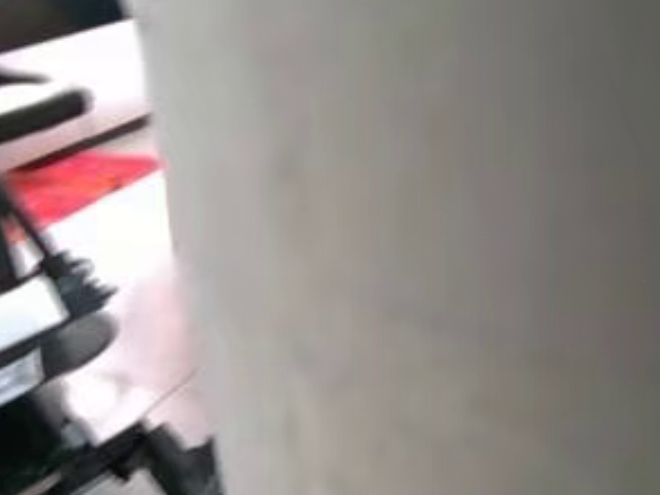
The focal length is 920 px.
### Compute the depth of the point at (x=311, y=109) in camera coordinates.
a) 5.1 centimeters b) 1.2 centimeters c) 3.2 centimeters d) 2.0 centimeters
a

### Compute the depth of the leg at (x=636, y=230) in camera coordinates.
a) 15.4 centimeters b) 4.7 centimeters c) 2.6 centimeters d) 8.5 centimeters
b

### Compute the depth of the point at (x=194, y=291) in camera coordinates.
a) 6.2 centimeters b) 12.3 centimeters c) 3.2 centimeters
a

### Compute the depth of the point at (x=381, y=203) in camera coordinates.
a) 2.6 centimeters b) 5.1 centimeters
b

